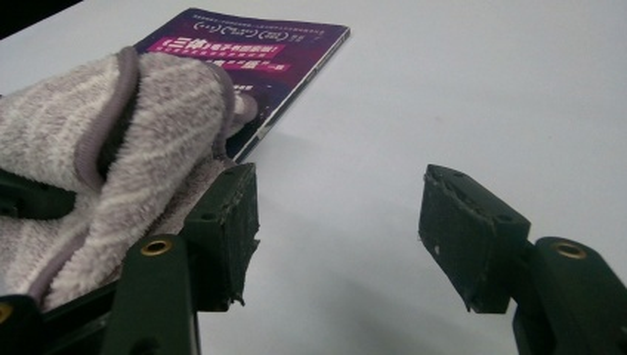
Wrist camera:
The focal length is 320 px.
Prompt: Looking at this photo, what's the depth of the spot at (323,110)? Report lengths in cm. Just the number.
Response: 21.2

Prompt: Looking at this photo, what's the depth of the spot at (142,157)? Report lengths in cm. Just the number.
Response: 12.8

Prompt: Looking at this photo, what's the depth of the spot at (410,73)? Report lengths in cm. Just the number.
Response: 22.8

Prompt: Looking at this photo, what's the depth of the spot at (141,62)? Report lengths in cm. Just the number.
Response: 14.0

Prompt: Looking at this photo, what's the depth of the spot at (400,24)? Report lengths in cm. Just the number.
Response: 28.1

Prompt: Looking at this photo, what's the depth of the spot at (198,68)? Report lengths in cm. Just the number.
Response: 14.7

